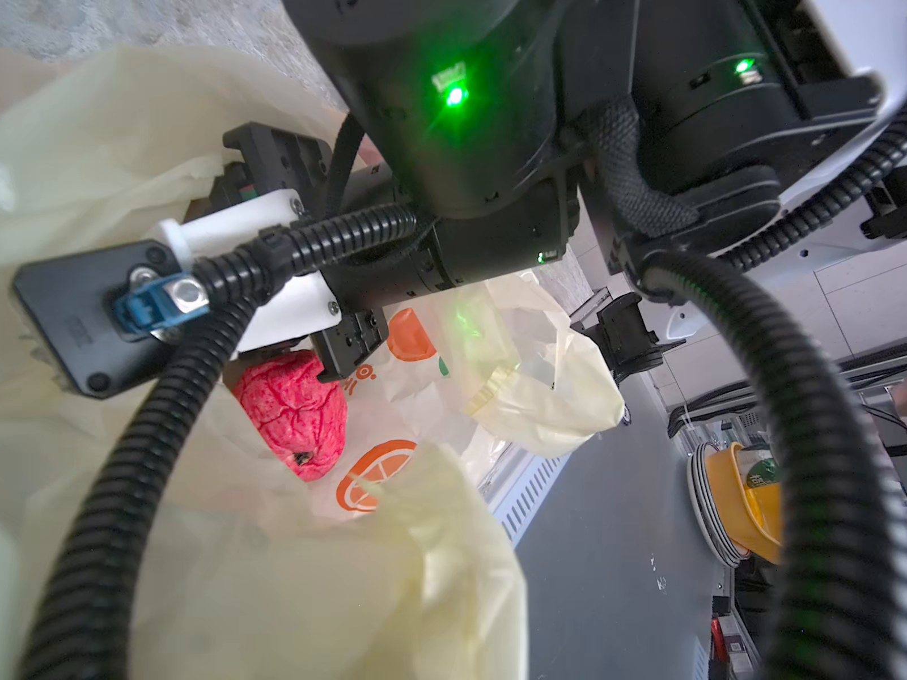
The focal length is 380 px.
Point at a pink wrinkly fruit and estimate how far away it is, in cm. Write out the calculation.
Location: (296, 409)
Opposite edges: (267, 362), (336, 462)
Span in pixels = √((336 - 267)² + (462 - 362)²) = 121 px
True span ≈ 6.9 cm
Distance from the camera = focal length · true span / span in pixels = 380 · 6.9 / 121 = 21.7 cm
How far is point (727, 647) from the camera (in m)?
0.616
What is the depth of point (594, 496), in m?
0.489
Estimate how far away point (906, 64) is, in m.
0.109
